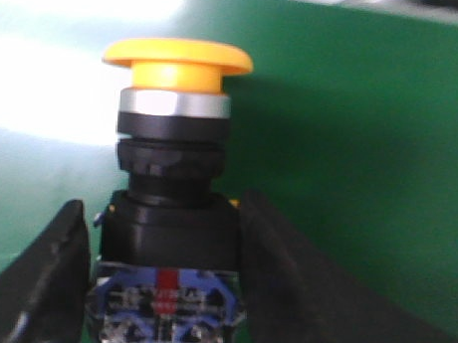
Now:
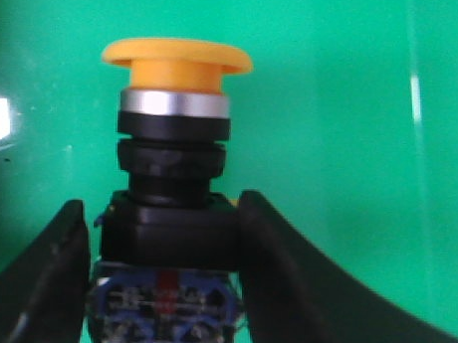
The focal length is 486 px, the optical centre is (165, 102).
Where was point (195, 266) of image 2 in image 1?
moved
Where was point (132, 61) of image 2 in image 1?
moved
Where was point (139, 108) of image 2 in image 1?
moved
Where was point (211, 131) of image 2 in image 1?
moved
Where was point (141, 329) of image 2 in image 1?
moved
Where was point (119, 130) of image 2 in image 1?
moved
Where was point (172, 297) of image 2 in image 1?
moved
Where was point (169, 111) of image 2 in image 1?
moved
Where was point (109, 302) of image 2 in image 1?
moved
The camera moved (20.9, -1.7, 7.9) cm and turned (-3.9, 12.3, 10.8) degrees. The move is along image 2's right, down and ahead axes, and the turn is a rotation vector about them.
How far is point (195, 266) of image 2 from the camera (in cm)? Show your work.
Same point in image 1: it moved, so can't triangulate
Depth ≈ 10.2 cm
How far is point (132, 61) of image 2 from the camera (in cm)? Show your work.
Same point in image 1: it moved, so can't triangulate
Depth ≈ 11.3 cm
